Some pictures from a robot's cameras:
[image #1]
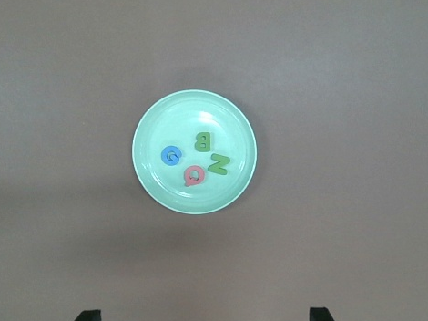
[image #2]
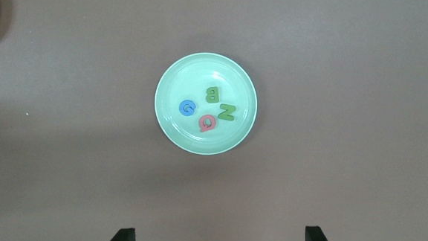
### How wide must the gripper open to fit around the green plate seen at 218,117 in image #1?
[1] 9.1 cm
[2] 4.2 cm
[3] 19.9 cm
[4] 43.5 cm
3

